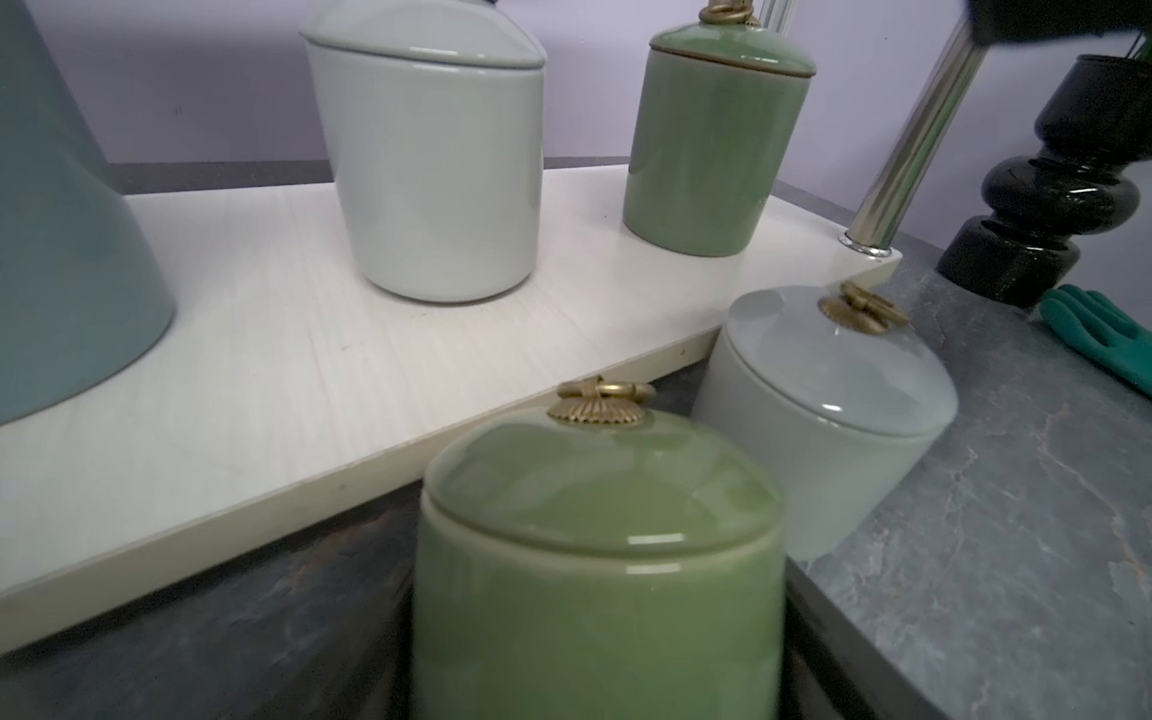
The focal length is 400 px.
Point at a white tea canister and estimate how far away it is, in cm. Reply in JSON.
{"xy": [426, 71], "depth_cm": 10.7}
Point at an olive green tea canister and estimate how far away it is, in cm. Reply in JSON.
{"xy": [726, 76], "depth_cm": 17.1}
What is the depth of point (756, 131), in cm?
18.3
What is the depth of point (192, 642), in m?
0.120
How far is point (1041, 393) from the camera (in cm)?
28.0
